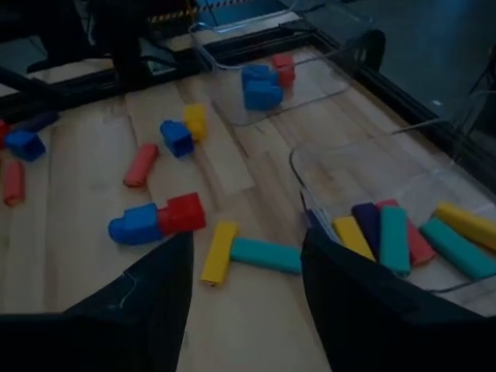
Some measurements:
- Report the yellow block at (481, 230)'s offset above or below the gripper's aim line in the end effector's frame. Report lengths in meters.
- Down by 0.104 meters
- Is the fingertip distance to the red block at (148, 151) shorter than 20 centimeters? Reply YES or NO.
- NO
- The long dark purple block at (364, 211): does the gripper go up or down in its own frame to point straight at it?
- Down
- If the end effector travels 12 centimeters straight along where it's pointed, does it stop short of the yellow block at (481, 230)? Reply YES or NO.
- YES
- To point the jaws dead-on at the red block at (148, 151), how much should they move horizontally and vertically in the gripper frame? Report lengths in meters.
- Left by 0.111 meters, down by 0.066 meters
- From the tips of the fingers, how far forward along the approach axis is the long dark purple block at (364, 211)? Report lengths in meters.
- 0.241 meters
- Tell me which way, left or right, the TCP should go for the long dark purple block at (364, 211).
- Right
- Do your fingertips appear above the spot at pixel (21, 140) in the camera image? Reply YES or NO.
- NO
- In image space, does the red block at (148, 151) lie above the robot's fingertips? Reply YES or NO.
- YES
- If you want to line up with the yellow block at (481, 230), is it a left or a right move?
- Right
